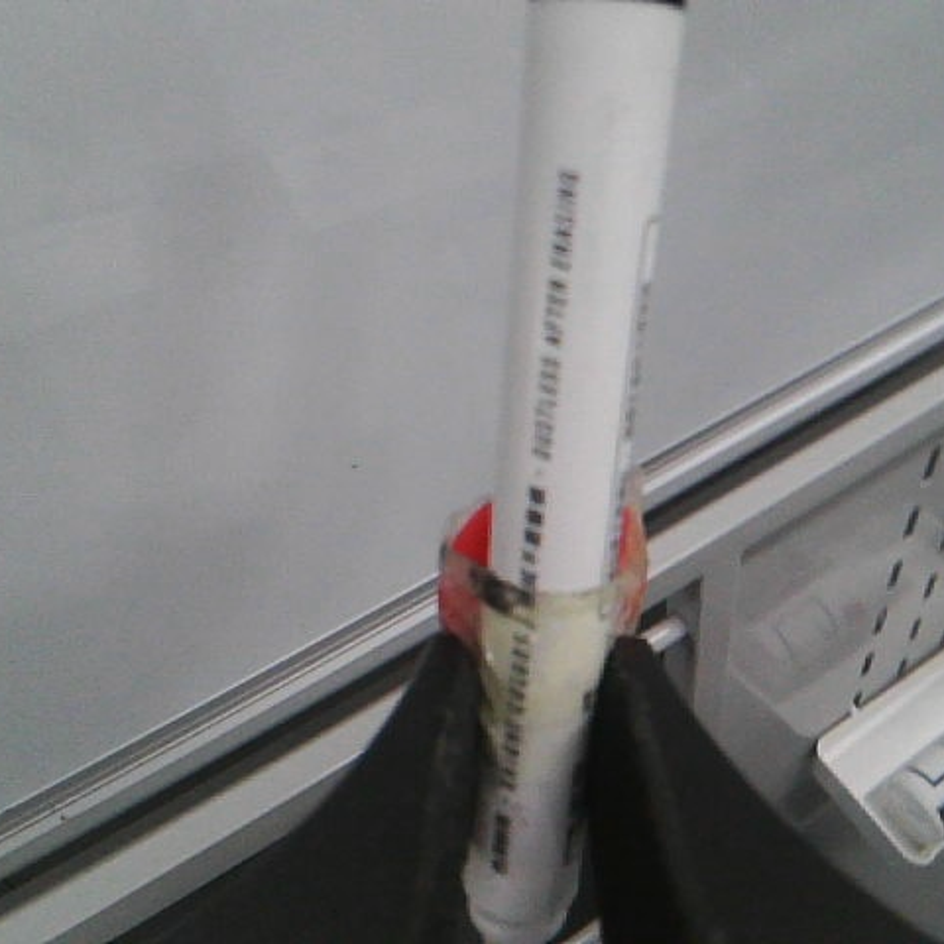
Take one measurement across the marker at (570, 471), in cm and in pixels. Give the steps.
True size ≈ 1.4 cm
Edge pixels: (498, 466), (626, 475)
Apparent size = √((626 − 498)² + (475 − 466)²) = 128 px
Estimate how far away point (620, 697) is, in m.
0.097
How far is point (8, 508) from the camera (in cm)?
18.8
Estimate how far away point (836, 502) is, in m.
0.412
